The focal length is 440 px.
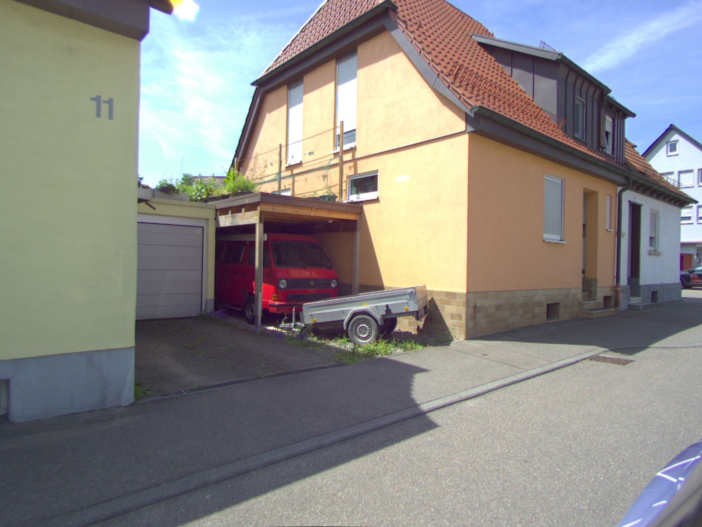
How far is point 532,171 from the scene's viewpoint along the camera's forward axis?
9445mm

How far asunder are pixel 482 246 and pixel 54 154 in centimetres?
683

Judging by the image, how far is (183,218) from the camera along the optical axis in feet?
29.9

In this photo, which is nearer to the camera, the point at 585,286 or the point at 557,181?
the point at 557,181

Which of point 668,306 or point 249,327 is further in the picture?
point 668,306

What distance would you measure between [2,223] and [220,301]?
7771 millimetres

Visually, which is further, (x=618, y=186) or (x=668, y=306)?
(x=668, y=306)

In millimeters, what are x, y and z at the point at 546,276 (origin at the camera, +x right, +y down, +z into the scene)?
(4295, 258, 9919)

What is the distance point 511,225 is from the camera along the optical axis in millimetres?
8886

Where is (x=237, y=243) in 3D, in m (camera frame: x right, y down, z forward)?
(-2.74, -0.45, 10.32)

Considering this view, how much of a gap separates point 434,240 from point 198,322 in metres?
5.01

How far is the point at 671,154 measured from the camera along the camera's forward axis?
36911 millimetres

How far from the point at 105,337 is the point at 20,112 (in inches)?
173

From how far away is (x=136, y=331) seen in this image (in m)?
7.59

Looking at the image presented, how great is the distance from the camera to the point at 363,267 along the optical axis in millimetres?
9877

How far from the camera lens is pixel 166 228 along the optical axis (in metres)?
8.90

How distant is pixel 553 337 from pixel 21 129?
27.6 feet

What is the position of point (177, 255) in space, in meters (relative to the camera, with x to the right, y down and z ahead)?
(-3.70, -0.16, 9.06)

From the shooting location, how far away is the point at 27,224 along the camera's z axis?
3541mm

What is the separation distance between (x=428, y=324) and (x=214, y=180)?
5.65 meters

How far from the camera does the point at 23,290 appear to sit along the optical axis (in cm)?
353

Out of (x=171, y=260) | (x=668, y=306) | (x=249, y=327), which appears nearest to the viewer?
(x=249, y=327)

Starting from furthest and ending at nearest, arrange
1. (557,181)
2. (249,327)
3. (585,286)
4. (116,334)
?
(585,286), (557,181), (249,327), (116,334)
